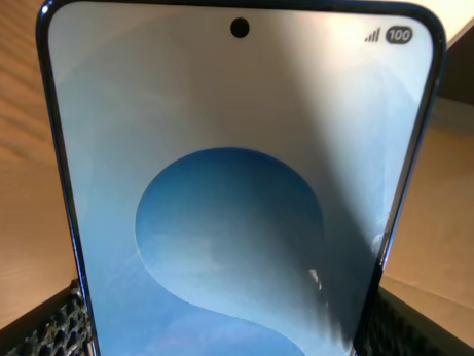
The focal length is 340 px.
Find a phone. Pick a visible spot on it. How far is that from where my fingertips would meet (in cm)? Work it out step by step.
Where the fingertips would meet: pixel (224, 303), depth ≈ 9.5 cm
Phone: pixel (240, 107), depth ≈ 6.8 cm
Forward = object depth - fingertip depth = 6.8 - 9.5 = -2.7 cm
Right of the fingertips ≈ 0.3 cm
Down from the fingertips ≈ -4.9 cm
Distance = √(forward² + right² + down²) = √((-2.7)² + 0.3² + (-4.9)²) = 5.6 cm
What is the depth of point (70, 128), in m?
0.071
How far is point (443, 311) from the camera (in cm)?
82.4
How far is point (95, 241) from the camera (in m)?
0.081
